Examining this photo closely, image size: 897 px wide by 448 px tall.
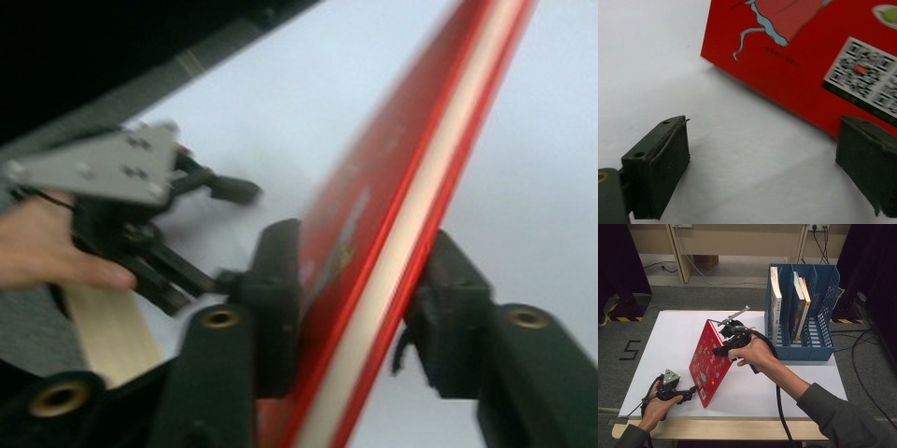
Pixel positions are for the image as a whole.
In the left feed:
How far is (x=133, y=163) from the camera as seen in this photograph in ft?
0.736

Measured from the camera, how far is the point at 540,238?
0.940ft

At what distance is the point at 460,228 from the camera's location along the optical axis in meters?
0.303

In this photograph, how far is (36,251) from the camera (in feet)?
0.838

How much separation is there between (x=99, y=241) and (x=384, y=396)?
20.6cm

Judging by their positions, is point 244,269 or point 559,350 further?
point 244,269

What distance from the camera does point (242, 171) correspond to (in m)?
0.374

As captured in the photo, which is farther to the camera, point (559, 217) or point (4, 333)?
point (4, 333)

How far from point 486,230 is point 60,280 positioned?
11.50 inches

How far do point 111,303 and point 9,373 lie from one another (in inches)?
7.53

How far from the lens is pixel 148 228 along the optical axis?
0.883 feet

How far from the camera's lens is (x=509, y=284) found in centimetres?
27.8

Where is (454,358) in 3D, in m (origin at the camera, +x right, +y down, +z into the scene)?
(0.028, 0.024, 0.071)

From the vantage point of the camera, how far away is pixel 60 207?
0.866ft

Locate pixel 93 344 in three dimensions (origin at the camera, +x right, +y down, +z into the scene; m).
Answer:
(-0.174, 0.102, 0.350)

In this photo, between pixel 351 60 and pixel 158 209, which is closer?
pixel 158 209

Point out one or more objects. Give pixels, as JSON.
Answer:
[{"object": "red book", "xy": [404, 141]}]

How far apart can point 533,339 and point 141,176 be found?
8.30 inches
